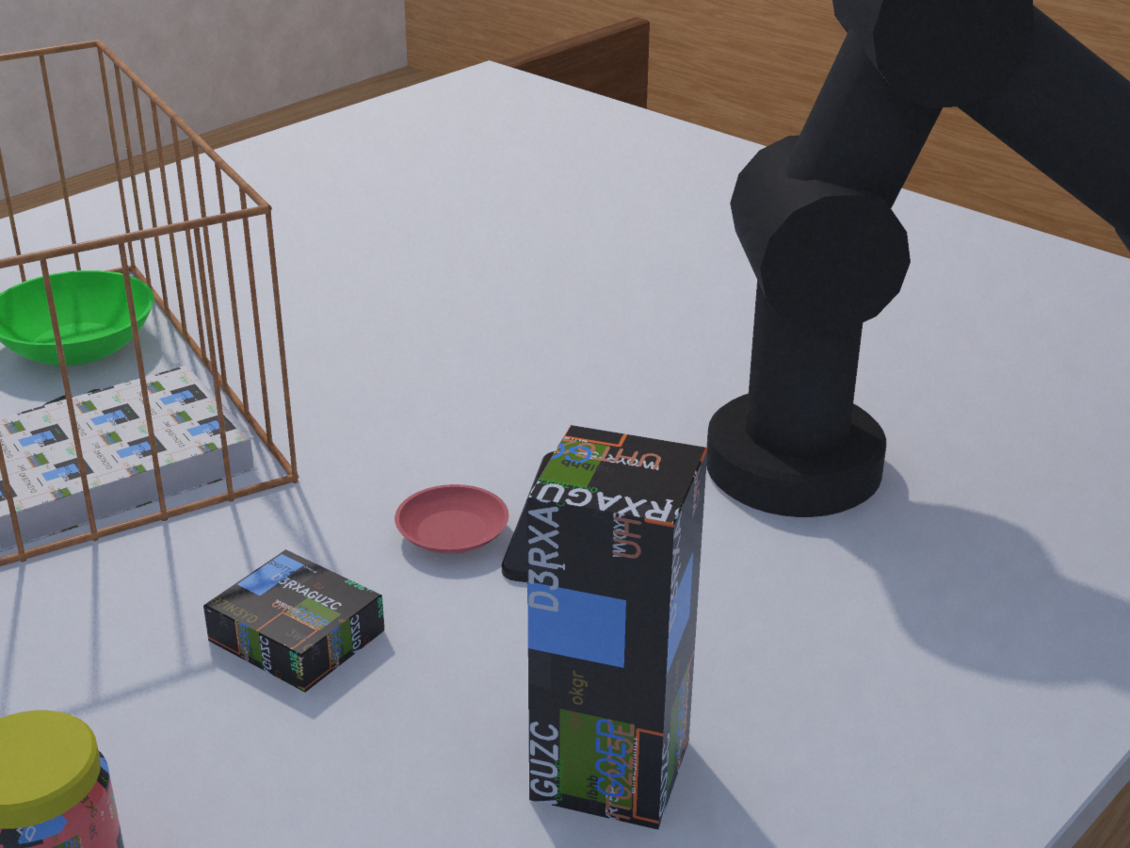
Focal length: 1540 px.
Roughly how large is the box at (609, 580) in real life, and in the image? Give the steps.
Real size ≈ 20.9 cm
Endpoints: (595, 814), (619, 433)
Size in pixels = √((619 - 595)² + (814 - 433)²) = 382 px
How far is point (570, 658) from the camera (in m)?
0.774
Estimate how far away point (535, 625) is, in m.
0.770
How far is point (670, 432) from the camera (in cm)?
116.2
